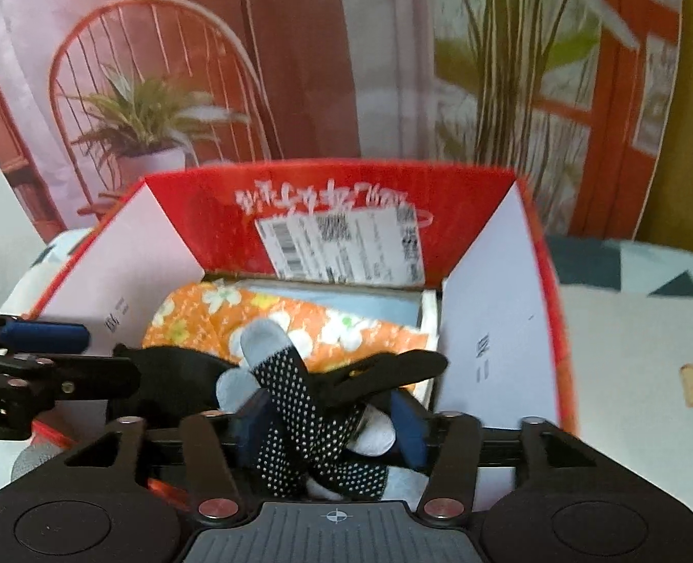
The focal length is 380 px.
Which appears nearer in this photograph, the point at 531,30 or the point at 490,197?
the point at 490,197

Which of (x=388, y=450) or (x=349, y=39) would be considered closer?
(x=388, y=450)

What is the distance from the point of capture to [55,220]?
65.4 cm

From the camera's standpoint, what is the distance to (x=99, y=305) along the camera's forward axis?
0.787 ft

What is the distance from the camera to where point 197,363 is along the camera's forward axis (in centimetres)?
21.0

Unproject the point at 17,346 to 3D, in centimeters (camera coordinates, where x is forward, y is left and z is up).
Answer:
(15.5, 18.5, -3.3)

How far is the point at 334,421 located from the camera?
16.5 centimetres

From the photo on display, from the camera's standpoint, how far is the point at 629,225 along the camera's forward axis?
409 mm

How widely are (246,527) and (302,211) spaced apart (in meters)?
0.248

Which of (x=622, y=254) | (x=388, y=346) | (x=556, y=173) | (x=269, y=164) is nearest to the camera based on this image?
(x=388, y=346)

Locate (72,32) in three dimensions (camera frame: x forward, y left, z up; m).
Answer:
(0.357, 0.388, 0.372)

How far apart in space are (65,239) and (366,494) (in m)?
0.602

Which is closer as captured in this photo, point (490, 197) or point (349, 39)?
point (490, 197)

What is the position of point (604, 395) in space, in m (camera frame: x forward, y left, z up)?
(0.234, -0.196, -0.083)

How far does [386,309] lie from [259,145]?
304mm

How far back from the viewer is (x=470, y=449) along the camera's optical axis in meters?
0.074

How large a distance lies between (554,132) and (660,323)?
0.236m

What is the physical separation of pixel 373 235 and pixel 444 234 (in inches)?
2.01

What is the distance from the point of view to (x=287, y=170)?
0.259 metres

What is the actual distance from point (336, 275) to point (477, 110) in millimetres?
254

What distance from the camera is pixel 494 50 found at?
1.078 feet

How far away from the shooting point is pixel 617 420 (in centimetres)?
21.7

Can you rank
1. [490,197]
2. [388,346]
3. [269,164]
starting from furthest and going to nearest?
[269,164] > [490,197] > [388,346]
